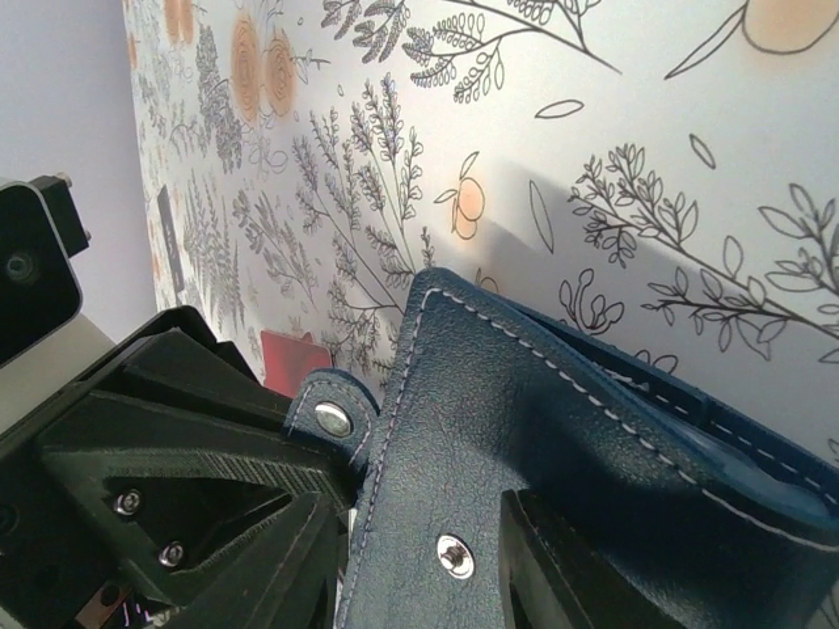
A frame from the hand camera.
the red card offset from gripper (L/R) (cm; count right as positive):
-6
